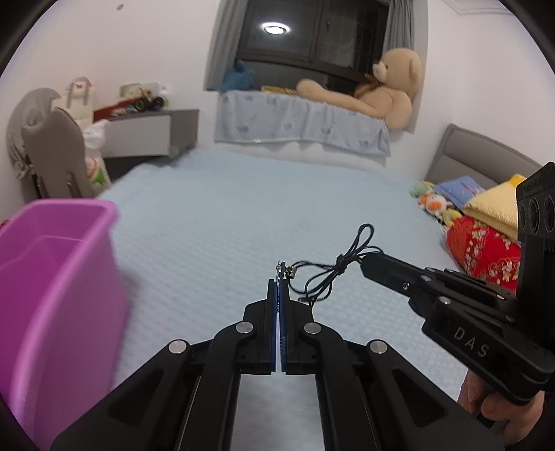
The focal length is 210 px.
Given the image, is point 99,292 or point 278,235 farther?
point 278,235

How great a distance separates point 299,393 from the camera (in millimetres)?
233

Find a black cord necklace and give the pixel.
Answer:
(330,274)

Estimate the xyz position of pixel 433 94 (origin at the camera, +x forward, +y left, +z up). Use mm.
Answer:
(1020, -1183, 1041)

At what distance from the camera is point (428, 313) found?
0.077 m

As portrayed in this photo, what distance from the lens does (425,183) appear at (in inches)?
45.46

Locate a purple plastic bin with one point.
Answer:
(52, 295)

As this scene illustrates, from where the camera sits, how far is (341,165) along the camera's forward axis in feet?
4.381

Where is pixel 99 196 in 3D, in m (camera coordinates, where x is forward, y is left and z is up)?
(0.552, 0.634, 0.130)

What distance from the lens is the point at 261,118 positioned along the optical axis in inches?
44.50

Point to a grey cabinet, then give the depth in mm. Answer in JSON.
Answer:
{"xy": [146, 135], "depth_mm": 742}

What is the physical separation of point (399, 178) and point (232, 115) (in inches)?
50.04

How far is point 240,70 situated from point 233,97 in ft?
1.318

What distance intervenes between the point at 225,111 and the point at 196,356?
1300mm

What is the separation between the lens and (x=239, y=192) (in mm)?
728

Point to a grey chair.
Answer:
[56, 156]

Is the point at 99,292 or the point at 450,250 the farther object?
the point at 450,250

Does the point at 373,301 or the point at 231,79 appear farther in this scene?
the point at 231,79

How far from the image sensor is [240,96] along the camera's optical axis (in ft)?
3.423

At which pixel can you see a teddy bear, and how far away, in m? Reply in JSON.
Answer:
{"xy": [382, 87], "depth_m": 1.160}

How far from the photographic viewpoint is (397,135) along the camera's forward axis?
122.3 centimetres

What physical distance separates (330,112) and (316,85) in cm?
25.1

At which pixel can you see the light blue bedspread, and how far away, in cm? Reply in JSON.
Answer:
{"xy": [260, 208], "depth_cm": 65.6}
